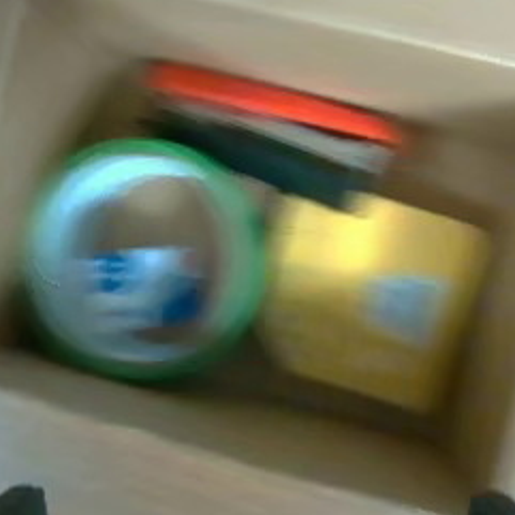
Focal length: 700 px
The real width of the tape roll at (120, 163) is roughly 9.1 centimeters.
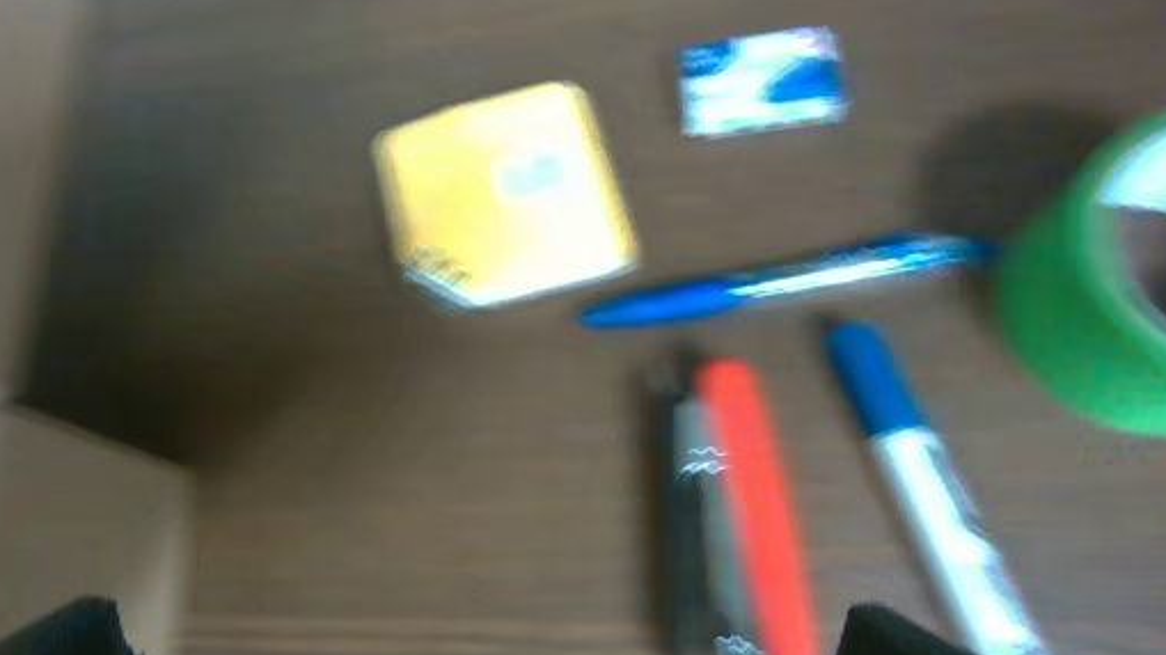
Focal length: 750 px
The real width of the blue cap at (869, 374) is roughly 1.7 centimeters.
